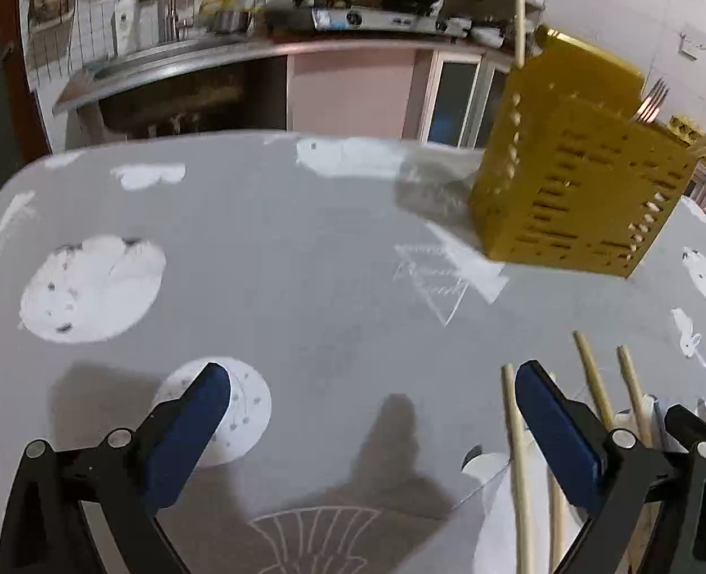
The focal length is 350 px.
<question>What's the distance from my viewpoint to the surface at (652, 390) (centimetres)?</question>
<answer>About 16 centimetres</answer>
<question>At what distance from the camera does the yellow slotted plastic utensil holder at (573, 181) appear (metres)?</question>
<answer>About 0.18 metres</answer>
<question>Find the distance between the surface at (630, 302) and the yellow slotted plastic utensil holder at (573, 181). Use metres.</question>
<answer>About 0.12 metres</answer>
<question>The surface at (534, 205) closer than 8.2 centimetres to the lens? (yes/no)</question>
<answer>No</answer>
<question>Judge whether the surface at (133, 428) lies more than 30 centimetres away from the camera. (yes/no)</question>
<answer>No</answer>
